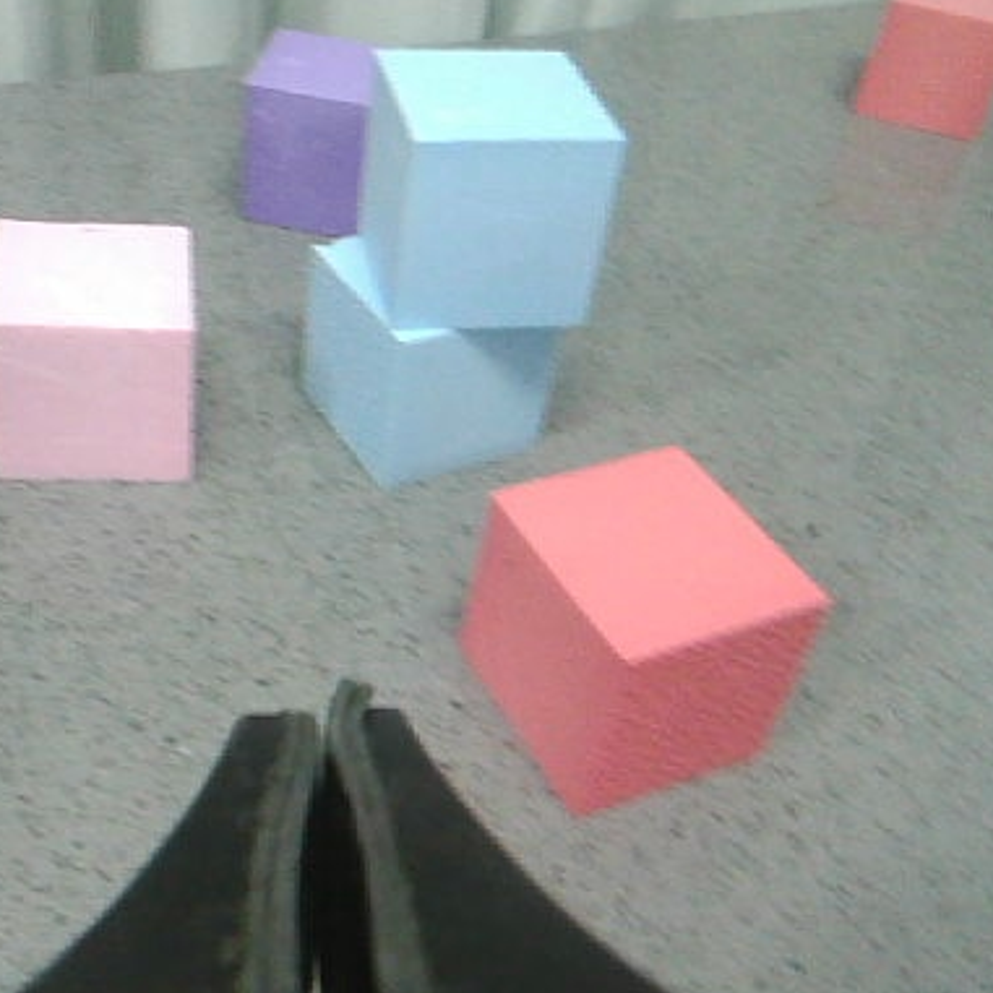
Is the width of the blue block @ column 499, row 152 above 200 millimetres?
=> nope
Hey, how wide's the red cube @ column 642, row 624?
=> 81 millimetres
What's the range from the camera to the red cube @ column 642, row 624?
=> 300 millimetres
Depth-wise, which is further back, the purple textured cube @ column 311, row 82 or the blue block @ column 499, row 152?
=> the purple textured cube
